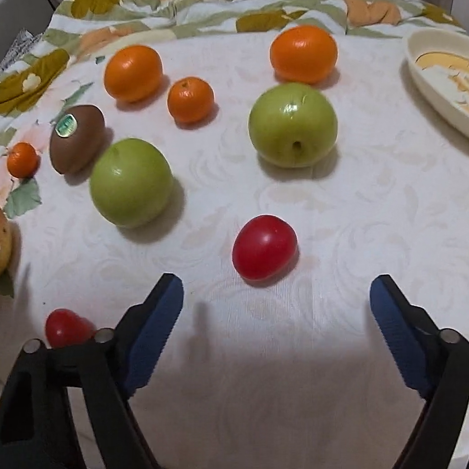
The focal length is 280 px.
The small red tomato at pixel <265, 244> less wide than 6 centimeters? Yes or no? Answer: Yes.
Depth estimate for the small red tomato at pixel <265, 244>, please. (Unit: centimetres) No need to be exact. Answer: Approximately 13 centimeters.
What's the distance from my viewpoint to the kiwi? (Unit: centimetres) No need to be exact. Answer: Approximately 17 centimeters.
